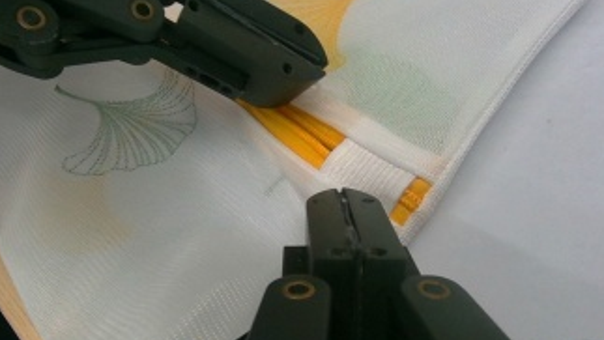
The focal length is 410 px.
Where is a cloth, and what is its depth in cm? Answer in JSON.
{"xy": [139, 182], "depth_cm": 13.4}
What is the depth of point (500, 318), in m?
0.092
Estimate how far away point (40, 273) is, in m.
0.129
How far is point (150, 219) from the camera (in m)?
0.129
